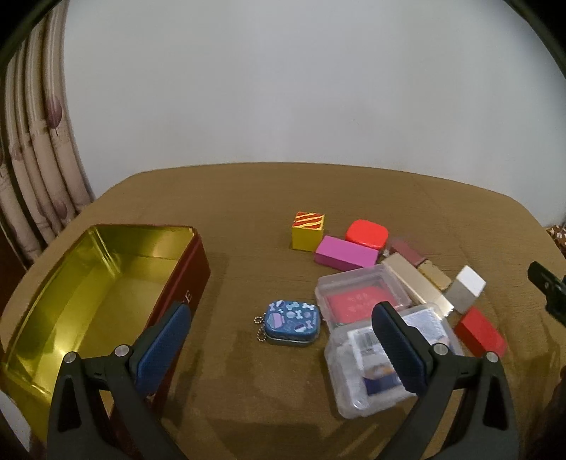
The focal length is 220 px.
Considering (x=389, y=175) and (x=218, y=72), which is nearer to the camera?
(x=218, y=72)

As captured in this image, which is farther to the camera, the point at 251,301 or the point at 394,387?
the point at 251,301

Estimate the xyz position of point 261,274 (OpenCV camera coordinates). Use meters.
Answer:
(-0.023, 0.039, 0.247)

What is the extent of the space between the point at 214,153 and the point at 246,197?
0.695 ft

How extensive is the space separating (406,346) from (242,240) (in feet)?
0.823

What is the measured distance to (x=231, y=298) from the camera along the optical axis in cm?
22.3

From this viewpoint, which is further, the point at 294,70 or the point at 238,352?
the point at 294,70

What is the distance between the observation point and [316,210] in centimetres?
35.2

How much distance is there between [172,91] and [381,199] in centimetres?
54.7

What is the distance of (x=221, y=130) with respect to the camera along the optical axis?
1.502 feet

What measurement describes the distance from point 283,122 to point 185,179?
0.258 m

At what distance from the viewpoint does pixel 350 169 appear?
18.54 inches

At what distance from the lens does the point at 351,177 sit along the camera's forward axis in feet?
1.463

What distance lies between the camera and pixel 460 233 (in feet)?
1.019

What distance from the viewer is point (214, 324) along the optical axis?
7.85 inches

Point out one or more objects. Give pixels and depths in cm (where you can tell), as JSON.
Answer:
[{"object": "gold bar", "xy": [414, 285], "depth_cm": 20.6}, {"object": "red rounded box", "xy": [366, 233]}, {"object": "pink block", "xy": [345, 252], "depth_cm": 25.4}, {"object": "red flat block", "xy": [479, 336]}, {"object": "curtain", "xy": [39, 170]}, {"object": "yellow striped cube", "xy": [307, 231], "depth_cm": 26.8}]

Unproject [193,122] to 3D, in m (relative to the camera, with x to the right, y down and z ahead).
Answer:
(-0.218, -0.289, 0.448)

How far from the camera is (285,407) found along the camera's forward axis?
13.7cm
